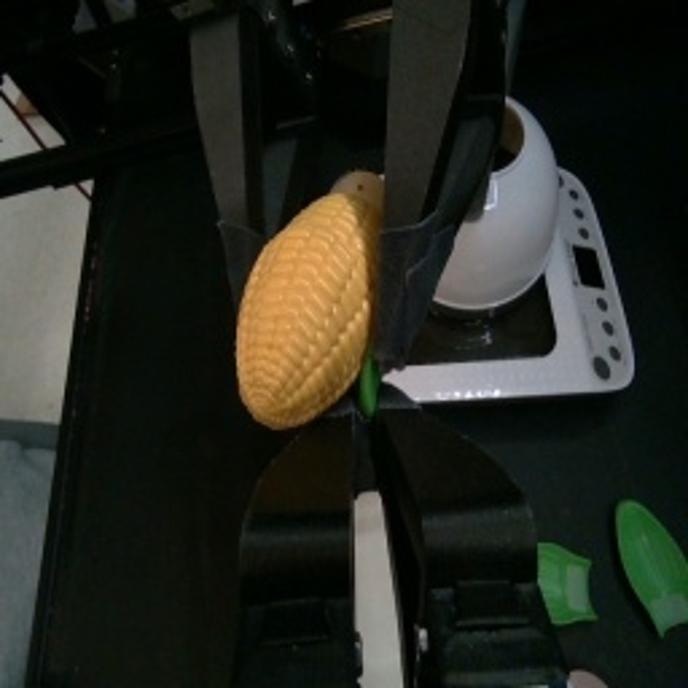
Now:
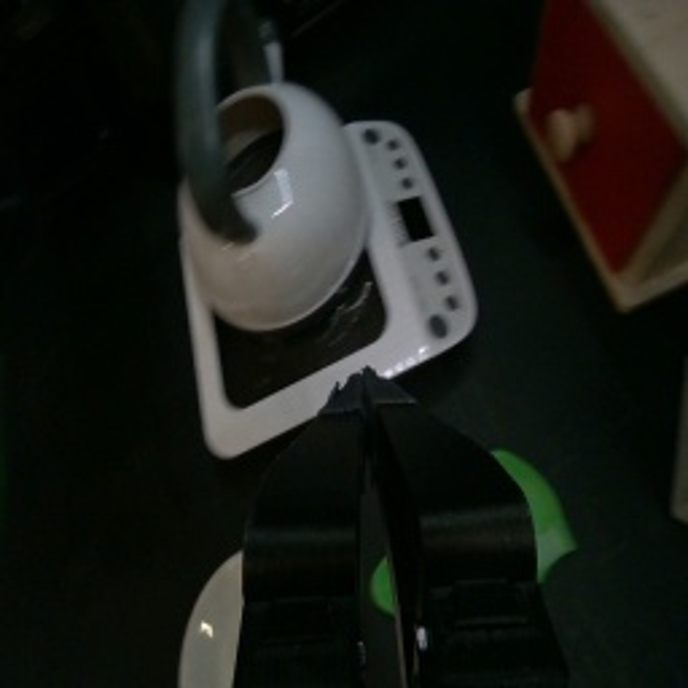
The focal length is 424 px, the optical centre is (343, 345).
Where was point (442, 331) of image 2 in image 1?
[604, 374]
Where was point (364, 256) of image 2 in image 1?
[542, 279]
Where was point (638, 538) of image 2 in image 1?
out of view
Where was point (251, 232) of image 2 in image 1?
[471, 215]
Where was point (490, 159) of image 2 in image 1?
[651, 244]
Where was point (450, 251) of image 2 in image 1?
[615, 307]
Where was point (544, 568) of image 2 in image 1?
[669, 624]
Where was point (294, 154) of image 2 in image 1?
[522, 165]
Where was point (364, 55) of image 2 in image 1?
[537, 108]
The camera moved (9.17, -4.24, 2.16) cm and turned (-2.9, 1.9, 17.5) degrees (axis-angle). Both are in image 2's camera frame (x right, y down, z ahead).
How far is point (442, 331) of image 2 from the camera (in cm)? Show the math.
In image 1: (604, 374)
Lens distortion: small
Corrected for the turn = (604, 374) rotated by (2.9, -1.9, -17.5) degrees = (579, 276)
Disparity in x = 579 − 442 = 137 px
Pixels from centre = 579 − 343 = 236 px
Depth = (focal length × move right − pixels from centre × move ahead) ÷ disparity = (424 × 9.17 − 236 × 2.16) ÷ 137 = (3888.08 − 509.76) ÷ 137 = 3378.32 ÷ 137 = 24.7 cm
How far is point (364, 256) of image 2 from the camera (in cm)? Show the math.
In image 1: (542, 279)
Lens distortion: small, but non-square pixels can throw off triangulation
Depth ≈ 26.0 cm
